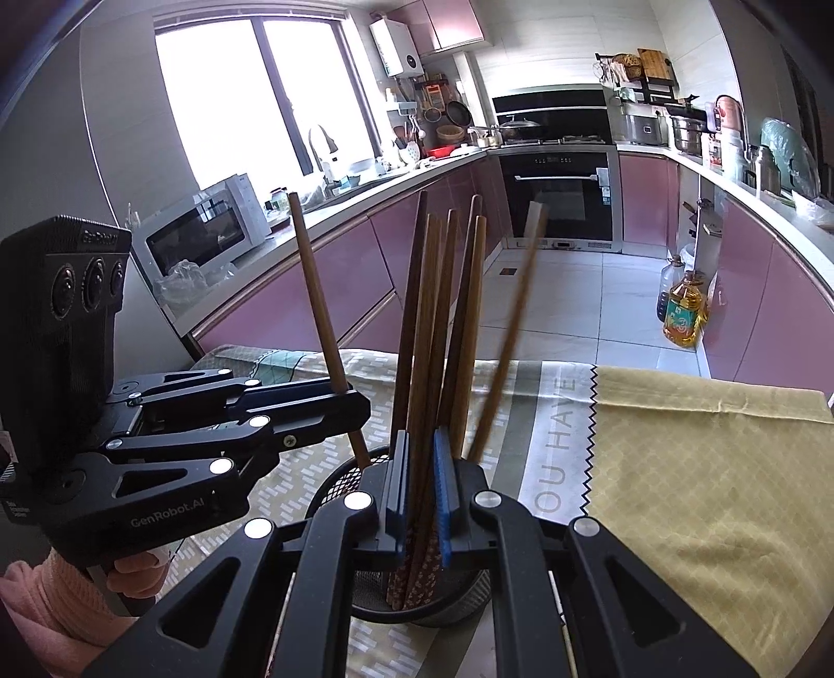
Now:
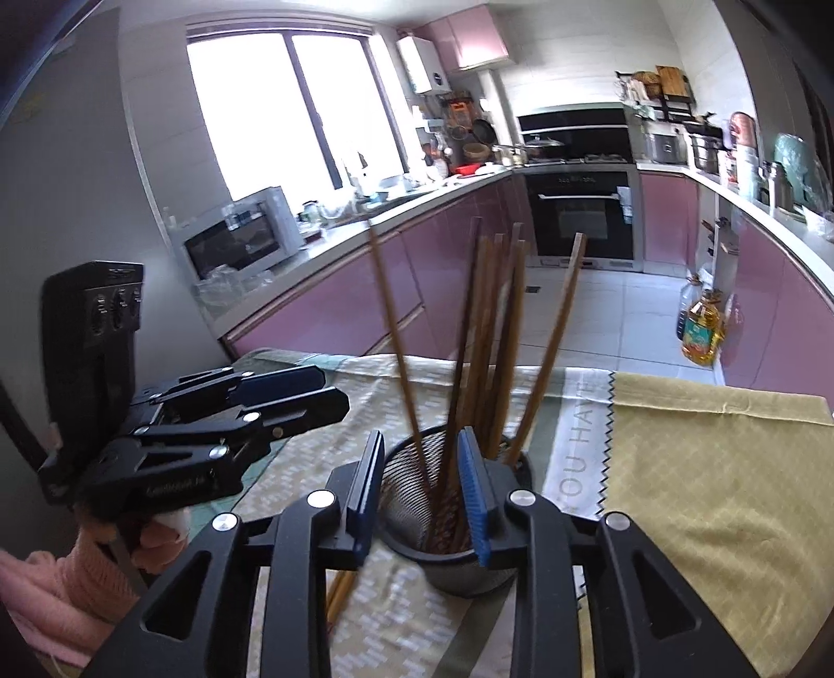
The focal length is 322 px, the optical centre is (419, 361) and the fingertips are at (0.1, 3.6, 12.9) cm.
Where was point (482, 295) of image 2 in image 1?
[431, 277]
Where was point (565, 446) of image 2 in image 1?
[541, 453]
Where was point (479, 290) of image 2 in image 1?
[427, 271]
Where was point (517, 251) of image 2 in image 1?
[474, 230]
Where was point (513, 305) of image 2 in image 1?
[470, 286]
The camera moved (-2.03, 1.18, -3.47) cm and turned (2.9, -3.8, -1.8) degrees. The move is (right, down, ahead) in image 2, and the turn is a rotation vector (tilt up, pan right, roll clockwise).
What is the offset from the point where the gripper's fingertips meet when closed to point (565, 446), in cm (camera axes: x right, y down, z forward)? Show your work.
Same point in image 1: (541, 453)
Lens distortion: large, but it mostly cancels out here
With the camera's turn undone = (541, 453) rotated by (-2.9, 3.8, 1.8) degrees = (565, 478)
Disparity in y = 478 - 446 = 32 px
Pixels from centre = 478 - 361 = 117 px
Depth = (focal length * move down - pixels from centre * move ahead) / disparity = (322 * 1.18 - 117 * (-3.47)) / 32 = (379.96 - (-405.99)) / 32 = 785.95 / 32 = 24.6 cm
Right of the camera: about 12.4 cm
Down from the camera: about 7.2 cm
From the fingertips = (right, down, depth) - fingertips = (12.4, 7.2, 24.6) - (0.1, 3.6, 12.9) = (12.3, 3.6, 11.7) cm
Would the fingertips close on that exact spot? no
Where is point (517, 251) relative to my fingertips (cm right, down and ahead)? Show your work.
Same point in image 1: (474, 230)
Lens distortion: too large to triangulate
Depth: about 16.1 cm
Right of the camera: about 5.3 cm
Down from the camera: about -5.9 cm
From the fingertips = (right, down, depth) - fingertips = (5.3, -5.9, 16.1) - (0.1, 3.6, 12.9) = (5.2, -9.5, 3.2) cm
Would the fingertips close on that exact spot? no
